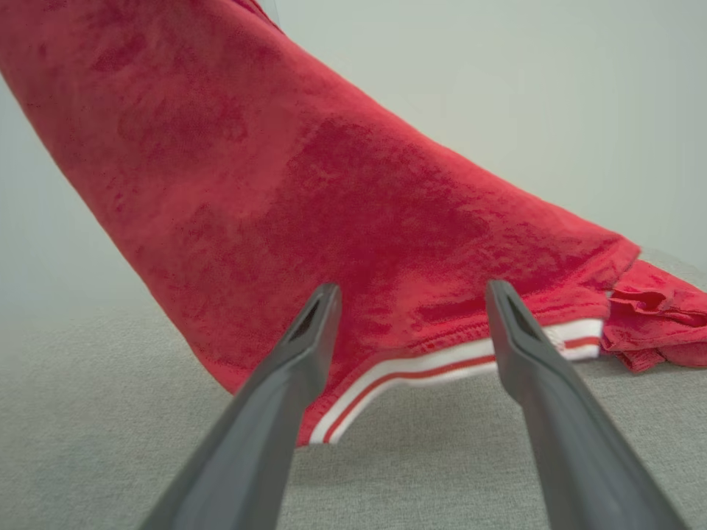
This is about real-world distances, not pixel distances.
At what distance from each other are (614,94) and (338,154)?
2.511 feet

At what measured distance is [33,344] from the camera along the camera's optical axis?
0.482 meters

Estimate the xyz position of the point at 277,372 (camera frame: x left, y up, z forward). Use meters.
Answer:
(0.016, -0.023, 0.080)

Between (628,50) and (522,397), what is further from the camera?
(628,50)

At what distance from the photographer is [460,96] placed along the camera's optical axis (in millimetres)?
667

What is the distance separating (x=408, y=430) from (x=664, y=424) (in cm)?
17.2

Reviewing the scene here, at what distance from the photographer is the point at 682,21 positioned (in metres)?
0.575

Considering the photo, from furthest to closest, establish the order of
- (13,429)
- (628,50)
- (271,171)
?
1. (628,50)
2. (13,429)
3. (271,171)

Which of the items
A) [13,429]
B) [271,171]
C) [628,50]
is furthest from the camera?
[628,50]

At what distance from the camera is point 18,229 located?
876 millimetres

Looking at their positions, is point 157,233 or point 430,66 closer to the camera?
point 157,233

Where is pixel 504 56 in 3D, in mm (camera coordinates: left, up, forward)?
(-277, 385, 631)

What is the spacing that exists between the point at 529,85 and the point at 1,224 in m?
1.165

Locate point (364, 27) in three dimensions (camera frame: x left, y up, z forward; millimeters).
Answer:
(-20, 422, 638)

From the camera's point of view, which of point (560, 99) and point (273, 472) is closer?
point (273, 472)

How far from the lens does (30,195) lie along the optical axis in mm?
837

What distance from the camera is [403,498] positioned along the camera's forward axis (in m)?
0.214

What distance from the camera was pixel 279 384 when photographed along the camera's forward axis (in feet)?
0.256

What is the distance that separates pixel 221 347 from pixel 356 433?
4.90 inches

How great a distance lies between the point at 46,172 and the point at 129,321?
1.815 ft

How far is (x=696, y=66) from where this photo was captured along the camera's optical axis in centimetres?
60.2

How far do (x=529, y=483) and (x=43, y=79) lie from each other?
1.043 feet

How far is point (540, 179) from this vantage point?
71.7 cm
